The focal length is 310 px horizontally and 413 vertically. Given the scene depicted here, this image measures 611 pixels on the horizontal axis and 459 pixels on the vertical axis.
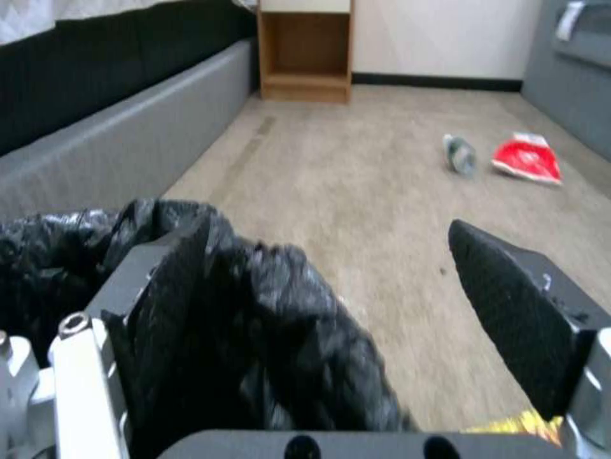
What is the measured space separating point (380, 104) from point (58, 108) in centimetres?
116.3

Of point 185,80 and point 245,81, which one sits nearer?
point 185,80

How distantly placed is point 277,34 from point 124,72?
3.367 feet

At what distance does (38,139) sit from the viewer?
1.628ft

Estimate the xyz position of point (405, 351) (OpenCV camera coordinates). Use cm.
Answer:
(14.5, 13.0, 45.1)

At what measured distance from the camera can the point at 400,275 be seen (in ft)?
1.858

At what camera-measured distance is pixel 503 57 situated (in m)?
1.485

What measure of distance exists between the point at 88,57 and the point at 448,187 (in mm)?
830

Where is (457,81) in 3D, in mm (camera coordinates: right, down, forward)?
(766, -566, 1559)

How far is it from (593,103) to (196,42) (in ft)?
4.212

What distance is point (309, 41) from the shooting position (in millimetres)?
1556

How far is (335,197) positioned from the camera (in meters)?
0.777

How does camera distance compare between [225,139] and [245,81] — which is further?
[245,81]

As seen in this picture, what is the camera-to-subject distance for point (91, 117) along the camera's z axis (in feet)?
1.918

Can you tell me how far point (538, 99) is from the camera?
134.2cm

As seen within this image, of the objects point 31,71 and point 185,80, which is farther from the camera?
point 185,80

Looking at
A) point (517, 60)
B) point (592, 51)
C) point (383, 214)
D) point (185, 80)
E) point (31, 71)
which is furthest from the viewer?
point (517, 60)

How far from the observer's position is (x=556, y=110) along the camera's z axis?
1.205 metres

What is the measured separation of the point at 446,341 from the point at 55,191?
2.060 ft

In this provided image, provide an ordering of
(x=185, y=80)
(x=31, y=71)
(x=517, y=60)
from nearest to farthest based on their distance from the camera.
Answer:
(x=31, y=71)
(x=185, y=80)
(x=517, y=60)

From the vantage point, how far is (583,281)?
0.560 metres

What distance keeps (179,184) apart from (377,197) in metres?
0.510

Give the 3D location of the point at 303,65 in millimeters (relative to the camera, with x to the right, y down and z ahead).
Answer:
(-12, -641, 1597)
